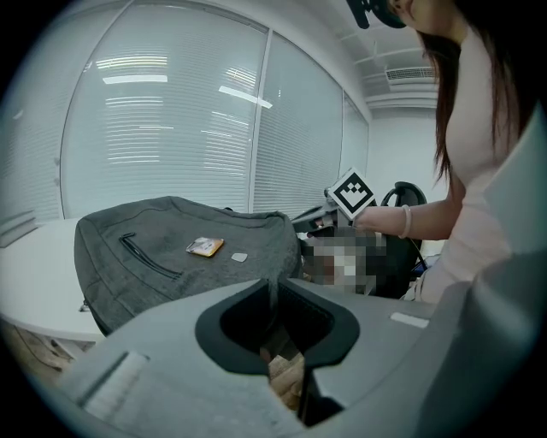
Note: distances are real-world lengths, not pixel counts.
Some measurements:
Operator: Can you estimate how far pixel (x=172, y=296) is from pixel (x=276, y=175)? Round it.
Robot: ~87 cm.
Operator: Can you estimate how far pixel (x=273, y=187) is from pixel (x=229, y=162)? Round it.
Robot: ~34 cm.
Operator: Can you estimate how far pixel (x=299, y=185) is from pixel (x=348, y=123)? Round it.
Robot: ~120 cm.
